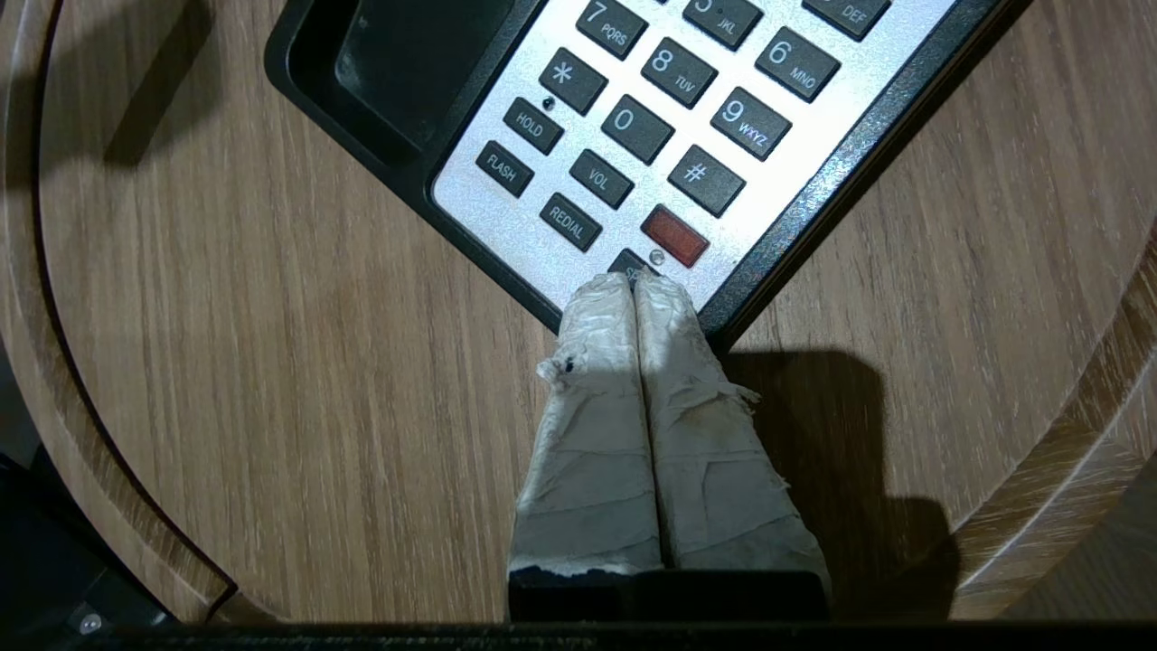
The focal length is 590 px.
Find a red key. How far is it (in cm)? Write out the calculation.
Position in the image: (664, 227)
Edge pixels: (649, 215), (699, 256)
Size in pixels = sqrt((699 - 649)**2 + (256 - 215)**2) = 65 px
Actual size ~ 1.4 cm
Distance = focal length * actual size / size in pixels = 590 * 1.4 / 65 = 12.7 cm
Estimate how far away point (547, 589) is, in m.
0.07
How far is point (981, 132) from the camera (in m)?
0.15
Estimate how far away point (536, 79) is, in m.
0.14
